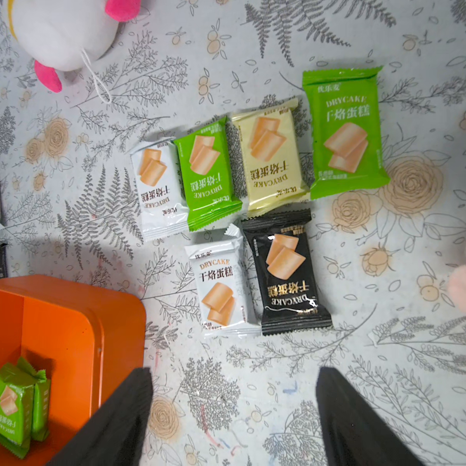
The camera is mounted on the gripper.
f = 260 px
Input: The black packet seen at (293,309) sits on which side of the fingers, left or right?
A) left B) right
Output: B
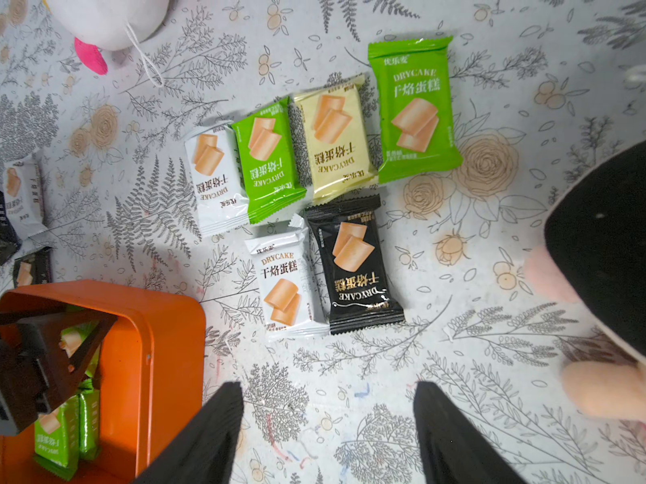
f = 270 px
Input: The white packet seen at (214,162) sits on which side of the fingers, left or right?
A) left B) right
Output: A
